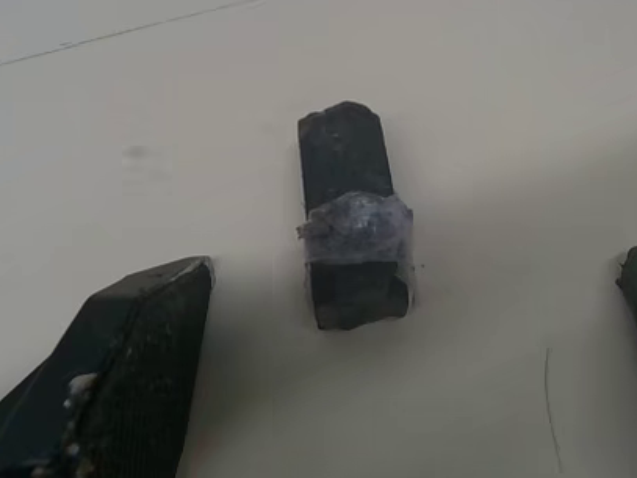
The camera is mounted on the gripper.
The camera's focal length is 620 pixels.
Which one's further back, point [257, 126] or point [556, 300]? point [257, 126]
So how far away from us is point [377, 463] in this picture? In millimetres, please. Digits only. 89
How far away from the viewer does point [351, 347] sit? In millimetres, please. Digits only. 99
In this photo, does point [398, 397] lie less than 200 millimetres from the point the shot was taken from? Yep.
Depth estimate for point [520, 350], please. In millimetres, please. Digits only. 96
For this image, determine the depth of point [625, 287]. In millimetres, please. Digits only. 96
